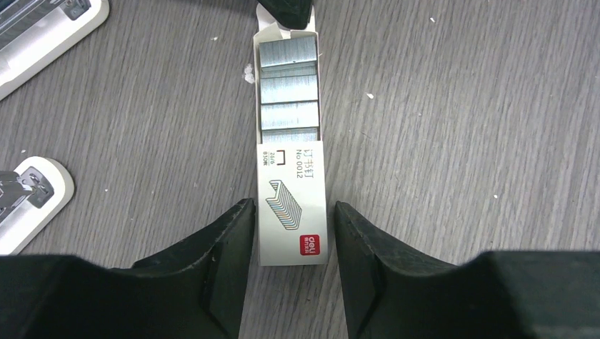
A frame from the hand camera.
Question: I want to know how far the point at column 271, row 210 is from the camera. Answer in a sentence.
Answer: The depth is 5.4 inches.

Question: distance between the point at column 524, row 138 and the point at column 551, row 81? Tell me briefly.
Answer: 1.2 inches or so.

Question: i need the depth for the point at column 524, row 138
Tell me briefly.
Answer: Approximately 5.8 inches.

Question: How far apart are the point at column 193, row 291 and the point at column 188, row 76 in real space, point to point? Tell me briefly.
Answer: approx 5.1 inches

